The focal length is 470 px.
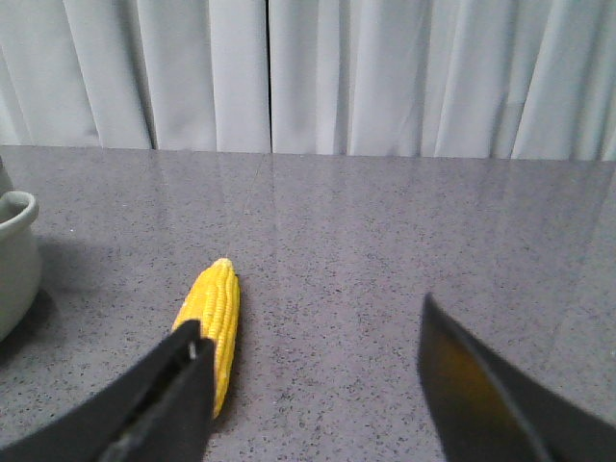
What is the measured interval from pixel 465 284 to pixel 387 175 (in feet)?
0.879

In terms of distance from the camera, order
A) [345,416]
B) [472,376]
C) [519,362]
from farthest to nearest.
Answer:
[519,362], [345,416], [472,376]

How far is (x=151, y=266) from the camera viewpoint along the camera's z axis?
0.504 metres

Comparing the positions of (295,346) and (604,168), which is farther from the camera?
(604,168)

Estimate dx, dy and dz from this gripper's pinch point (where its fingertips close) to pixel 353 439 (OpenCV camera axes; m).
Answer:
(0.030, 0.118, 0.210)

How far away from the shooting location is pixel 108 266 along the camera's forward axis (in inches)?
19.83

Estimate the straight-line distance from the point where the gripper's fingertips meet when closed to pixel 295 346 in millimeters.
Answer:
296

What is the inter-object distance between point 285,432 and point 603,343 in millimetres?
282

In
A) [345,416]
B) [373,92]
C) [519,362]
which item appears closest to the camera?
[345,416]

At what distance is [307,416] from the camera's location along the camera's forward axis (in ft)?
1.125

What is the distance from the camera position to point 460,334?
0.098 m

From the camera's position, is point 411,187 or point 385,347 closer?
point 385,347

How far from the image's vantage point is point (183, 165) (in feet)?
2.417

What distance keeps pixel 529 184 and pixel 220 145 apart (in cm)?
47.8

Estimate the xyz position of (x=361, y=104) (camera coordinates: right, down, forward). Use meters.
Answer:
(0.087, -0.178, 0.733)

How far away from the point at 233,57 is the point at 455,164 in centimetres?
37.9

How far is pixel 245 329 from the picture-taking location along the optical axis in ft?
1.379

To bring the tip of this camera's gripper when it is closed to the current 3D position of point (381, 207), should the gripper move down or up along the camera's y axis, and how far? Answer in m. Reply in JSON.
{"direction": "up", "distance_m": 0.048}

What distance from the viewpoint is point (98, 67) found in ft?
2.379

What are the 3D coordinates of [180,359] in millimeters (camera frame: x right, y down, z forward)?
(-24, 27, 91)

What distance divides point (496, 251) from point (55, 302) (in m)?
0.458

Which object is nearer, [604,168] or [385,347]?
[385,347]

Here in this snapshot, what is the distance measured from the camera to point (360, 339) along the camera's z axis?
1.345 feet

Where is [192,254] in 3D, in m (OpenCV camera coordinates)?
(-0.124, 0.038, 0.523)

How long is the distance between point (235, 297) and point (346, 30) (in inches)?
17.91

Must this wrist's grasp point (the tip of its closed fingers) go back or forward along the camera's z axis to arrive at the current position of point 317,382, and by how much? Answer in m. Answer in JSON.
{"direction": "forward", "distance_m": 0.253}

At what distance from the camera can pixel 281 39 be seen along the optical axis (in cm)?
69.2
